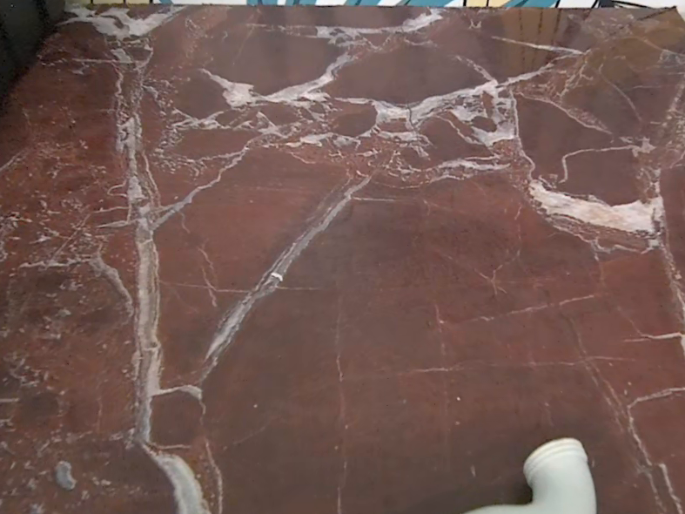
The straight-line distance between the surface at (x=451, y=287) and the surface at (x=443, y=232) is 1.2 in.
In terms of distance to the camera, between the surface at (x=428, y=399) and the surface at (x=443, y=232) the larger belongs to the surface at (x=443, y=232).
In this photo, of the surface at (x=50, y=473) and the surface at (x=451, y=287), the more distant one is the surface at (x=451, y=287).
Measured from the camera, the closer of the surface at (x=669, y=447) and the surface at (x=655, y=331) is the surface at (x=669, y=447).
The camera is separated from the surface at (x=579, y=240) by 10.1 in.
distance from the surface at (x=669, y=447) to the surface at (x=579, y=240) is roughly 3.7 in
